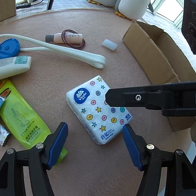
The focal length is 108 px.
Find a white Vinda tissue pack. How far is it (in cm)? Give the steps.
Pixel: (95, 106)
Opposite edges: (79, 85), (117, 134)
Size in pixels = √((117 - 79)² + (134 - 85)²) = 62 px
True size ≈ 7.5 cm
Depth = focal length × true size / size in pixels = 108 × 7.5 / 62 = 13.1 cm
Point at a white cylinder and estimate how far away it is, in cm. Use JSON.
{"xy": [110, 44], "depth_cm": 20.8}
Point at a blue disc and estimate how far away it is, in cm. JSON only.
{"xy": [8, 48], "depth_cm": 13.2}
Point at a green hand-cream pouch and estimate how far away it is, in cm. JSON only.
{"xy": [21, 115], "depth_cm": 10.8}
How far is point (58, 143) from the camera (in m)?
0.086
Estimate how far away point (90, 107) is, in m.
0.123
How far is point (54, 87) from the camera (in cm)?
14.9
